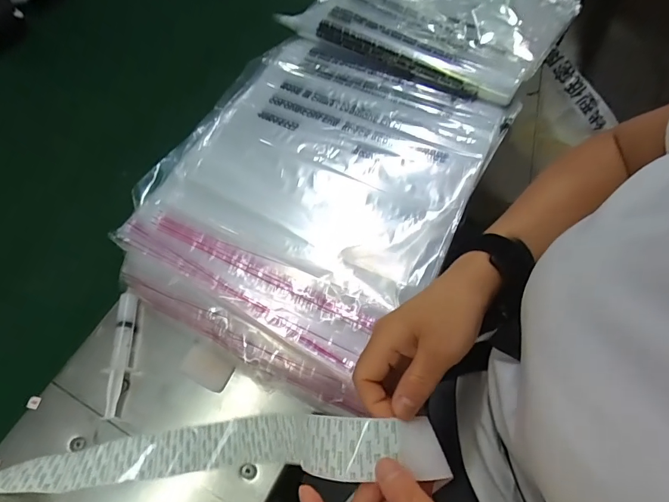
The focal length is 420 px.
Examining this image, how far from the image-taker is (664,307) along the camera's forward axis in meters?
0.19

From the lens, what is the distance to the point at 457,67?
481 millimetres

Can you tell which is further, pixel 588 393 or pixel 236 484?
pixel 236 484

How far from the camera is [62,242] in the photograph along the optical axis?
52.8 centimetres

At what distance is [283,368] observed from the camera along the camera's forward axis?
1.278 ft

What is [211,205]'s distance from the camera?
0.44 meters

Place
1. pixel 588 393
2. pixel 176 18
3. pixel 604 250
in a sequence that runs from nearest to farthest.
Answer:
pixel 588 393, pixel 604 250, pixel 176 18

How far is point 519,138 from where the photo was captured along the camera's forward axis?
2.799 ft

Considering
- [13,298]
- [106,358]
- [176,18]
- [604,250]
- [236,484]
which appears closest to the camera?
[604,250]

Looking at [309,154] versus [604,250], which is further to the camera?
[309,154]

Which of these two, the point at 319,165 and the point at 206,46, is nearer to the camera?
the point at 319,165

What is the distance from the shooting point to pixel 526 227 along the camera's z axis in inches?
12.84

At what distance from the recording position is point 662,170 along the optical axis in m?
0.24

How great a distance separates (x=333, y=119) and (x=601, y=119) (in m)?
0.53

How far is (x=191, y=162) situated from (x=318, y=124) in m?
0.14

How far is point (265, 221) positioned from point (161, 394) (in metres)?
0.19

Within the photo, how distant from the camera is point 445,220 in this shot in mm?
407

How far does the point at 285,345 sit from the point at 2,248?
39.4 centimetres

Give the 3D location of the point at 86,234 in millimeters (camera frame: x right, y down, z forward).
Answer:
(-311, -21, 531)

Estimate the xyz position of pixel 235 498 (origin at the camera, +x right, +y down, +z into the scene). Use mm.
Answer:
(-88, 218, 373)

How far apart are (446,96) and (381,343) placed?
32.5cm

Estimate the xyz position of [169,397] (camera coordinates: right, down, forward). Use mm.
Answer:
(-155, 138, 396)

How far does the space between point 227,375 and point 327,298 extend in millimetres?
124
